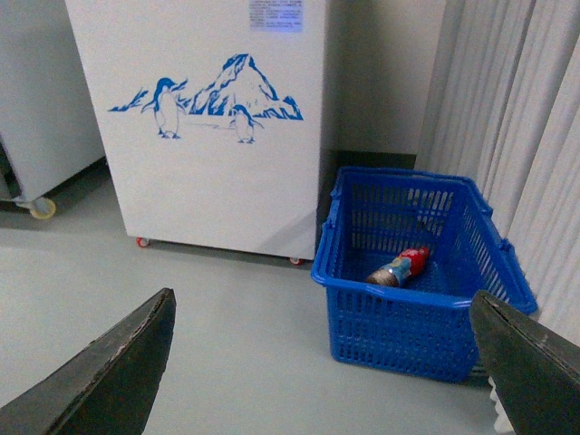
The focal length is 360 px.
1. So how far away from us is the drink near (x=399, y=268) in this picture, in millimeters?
Around 846 millimeters.
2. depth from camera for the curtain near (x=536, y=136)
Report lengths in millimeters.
Maybe 539 millimeters.
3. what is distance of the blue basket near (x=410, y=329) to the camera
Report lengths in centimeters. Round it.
Roughly 60 centimeters.
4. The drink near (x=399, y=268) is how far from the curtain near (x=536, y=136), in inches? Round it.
Looks like 16 inches.
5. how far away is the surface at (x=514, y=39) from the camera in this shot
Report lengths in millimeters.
Maybe 610 millimeters.
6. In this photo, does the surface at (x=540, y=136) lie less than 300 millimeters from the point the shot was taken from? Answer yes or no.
No
